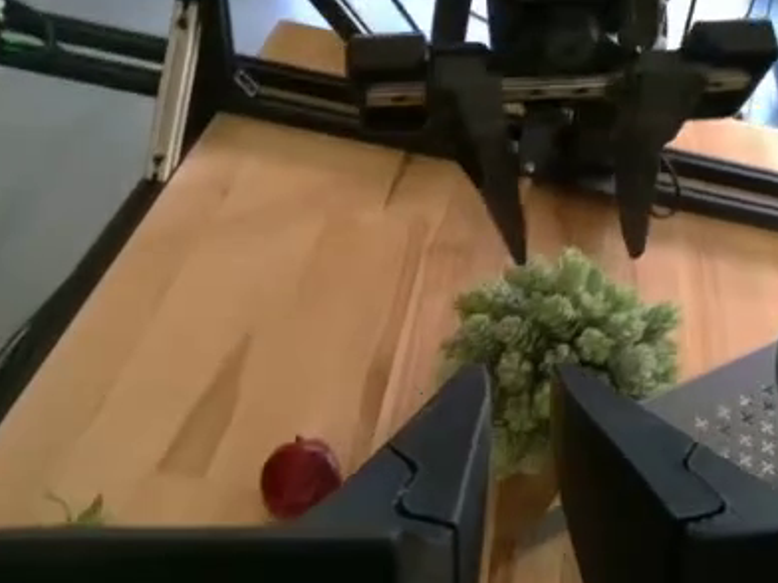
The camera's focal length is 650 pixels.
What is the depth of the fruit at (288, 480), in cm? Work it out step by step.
Physical size ≈ 4.4 cm
Opposite edges: (264, 497), (332, 452)
Size in pixels = √((332 - 264)² + (497 - 452)²) = 82 px
Depth = focal length · physical size / size in pixels = 650 · 4.4 / 82 = 34.9 cm
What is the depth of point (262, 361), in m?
0.45
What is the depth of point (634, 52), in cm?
26.5
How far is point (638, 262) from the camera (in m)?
0.57
